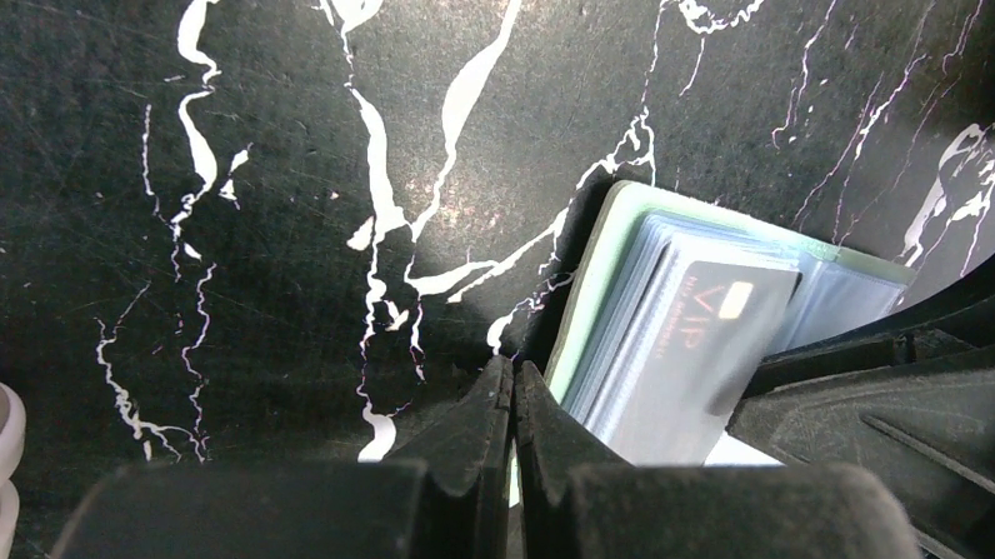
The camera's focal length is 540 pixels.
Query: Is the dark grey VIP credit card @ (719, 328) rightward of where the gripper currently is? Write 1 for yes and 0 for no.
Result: 1
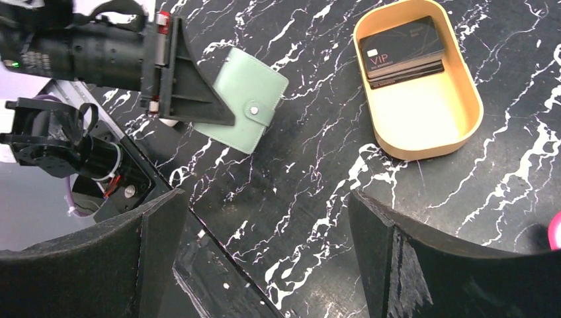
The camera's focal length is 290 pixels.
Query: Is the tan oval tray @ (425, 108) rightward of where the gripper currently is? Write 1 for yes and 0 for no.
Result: 1
